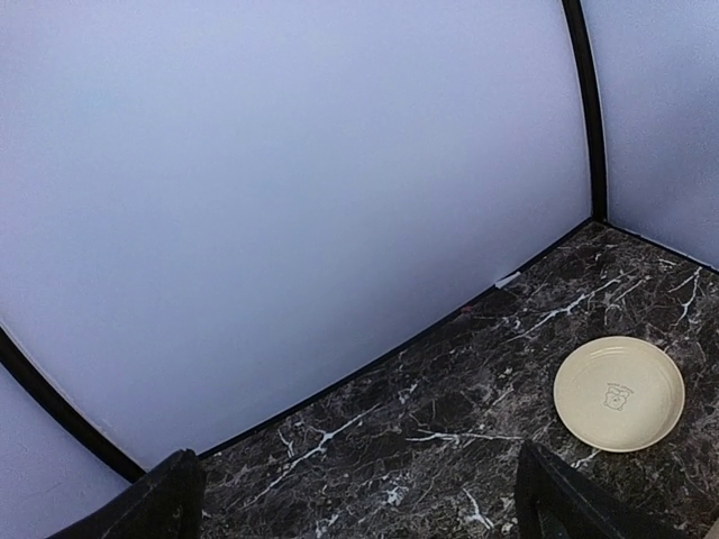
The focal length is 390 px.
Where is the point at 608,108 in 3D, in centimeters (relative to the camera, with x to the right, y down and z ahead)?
(56.7, -35.7, 66.3)

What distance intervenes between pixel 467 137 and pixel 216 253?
45.5 cm

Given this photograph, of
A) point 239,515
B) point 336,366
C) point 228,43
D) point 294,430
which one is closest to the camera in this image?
point 228,43

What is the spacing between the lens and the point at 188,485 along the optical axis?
0.08 metres

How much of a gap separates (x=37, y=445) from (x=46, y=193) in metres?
0.38

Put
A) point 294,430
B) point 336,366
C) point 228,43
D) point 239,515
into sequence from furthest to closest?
point 336,366 > point 294,430 > point 239,515 > point 228,43

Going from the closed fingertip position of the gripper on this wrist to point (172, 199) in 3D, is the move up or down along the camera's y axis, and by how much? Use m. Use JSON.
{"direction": "up", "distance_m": 0.152}

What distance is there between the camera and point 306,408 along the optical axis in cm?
65.6

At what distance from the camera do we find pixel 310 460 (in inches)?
21.92

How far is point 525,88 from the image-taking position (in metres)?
0.62

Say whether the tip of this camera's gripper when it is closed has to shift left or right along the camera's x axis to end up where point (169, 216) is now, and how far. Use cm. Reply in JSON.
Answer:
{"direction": "left", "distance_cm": 25.3}

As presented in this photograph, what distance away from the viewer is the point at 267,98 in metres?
0.48

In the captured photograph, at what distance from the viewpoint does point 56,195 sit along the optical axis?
41.4 centimetres

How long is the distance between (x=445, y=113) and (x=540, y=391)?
1.518ft

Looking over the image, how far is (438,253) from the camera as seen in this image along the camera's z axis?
2.246ft

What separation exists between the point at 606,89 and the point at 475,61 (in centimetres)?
34.7

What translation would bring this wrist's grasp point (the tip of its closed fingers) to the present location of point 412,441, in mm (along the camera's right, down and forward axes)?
(90, 198, 434)

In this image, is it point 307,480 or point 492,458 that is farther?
point 307,480

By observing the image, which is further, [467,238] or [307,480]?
[467,238]

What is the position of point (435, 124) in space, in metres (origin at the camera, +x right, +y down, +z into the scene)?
(0.139, -0.239, 0.587)

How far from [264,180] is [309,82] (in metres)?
0.15

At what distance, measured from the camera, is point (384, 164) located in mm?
583

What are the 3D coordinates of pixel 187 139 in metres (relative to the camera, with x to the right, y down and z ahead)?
(-0.217, -0.175, 0.463)

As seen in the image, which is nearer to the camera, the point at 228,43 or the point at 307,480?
the point at 228,43

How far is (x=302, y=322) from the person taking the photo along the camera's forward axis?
63.2cm

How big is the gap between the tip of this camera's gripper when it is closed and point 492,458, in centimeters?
45.6

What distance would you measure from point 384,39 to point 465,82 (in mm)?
163
